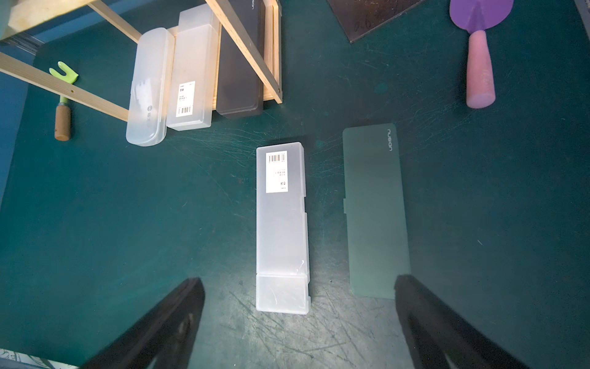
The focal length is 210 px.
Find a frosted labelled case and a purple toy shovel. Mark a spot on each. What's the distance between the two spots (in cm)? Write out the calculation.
Frosted labelled case: pixel (281, 217), depth: about 29.1 cm
Purple toy shovel: pixel (476, 16), depth: about 28.3 cm
Difference across the image: about 37.2 cm
Depth difference = 29.1 - 28.3 = 0.8 cm
Total distance = sqrt(difference across the image^2 + depth difference^2) = sqrt(37.2^2 + 0.8^2) = 37.2 cm
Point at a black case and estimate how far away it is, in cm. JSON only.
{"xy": [240, 89], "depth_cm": 31.8}
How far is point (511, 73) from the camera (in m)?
0.265
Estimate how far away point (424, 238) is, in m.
0.259
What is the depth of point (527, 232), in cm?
23.4
